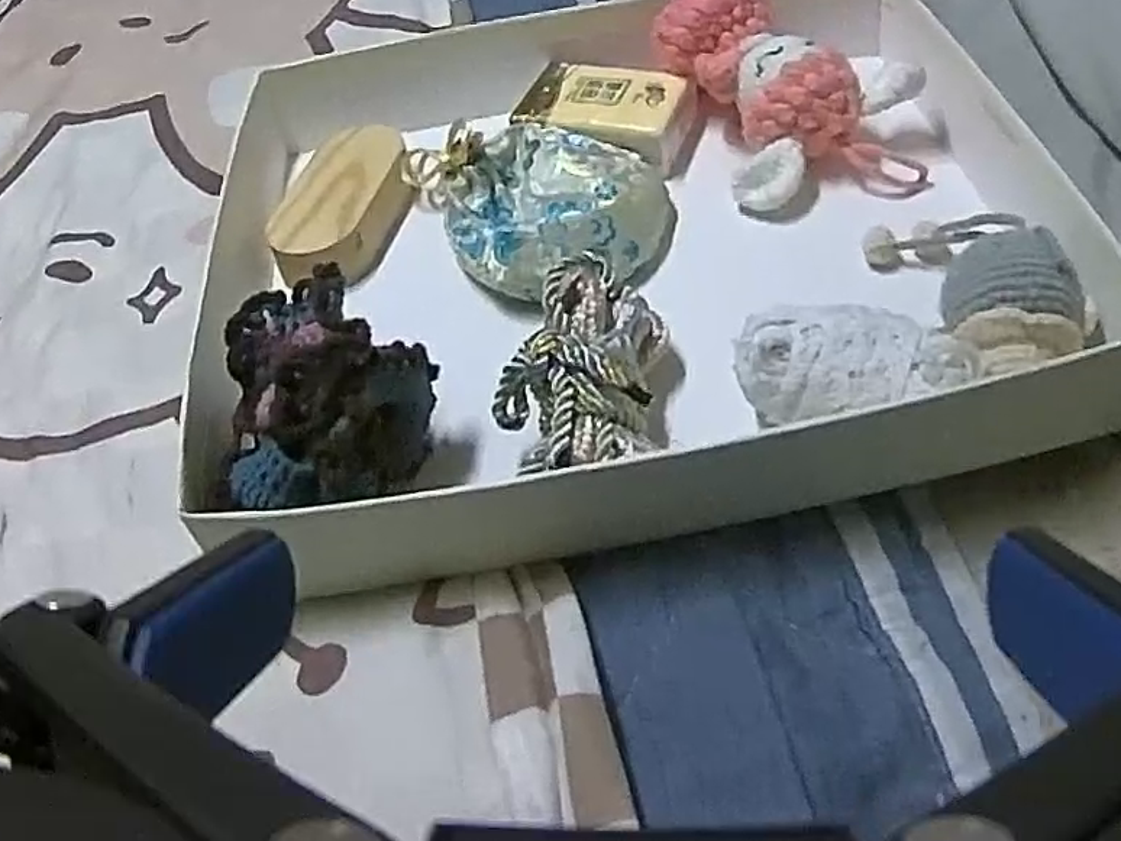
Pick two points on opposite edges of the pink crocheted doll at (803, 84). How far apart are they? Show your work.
Actual span ≈ 9.4 cm
Edge pixels: (710, 98), (920, 68)
Span in pixels = √((920 − 710)² + (98 − 68)²) = 212 px
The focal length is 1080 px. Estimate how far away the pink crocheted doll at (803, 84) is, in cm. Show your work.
Distance from the camera = focal length × actual span ÷ span in pixels = 1080 × 9.4 ÷ 212 = 47.9 cm
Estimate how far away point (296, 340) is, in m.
0.32
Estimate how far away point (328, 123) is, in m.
0.51
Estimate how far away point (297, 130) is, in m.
0.50
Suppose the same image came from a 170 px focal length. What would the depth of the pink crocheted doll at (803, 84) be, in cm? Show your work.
Distance from the camera = focal length × actual span ÷ span in pixels = 170 × 9.4 ÷ 212 = 7.5 cm
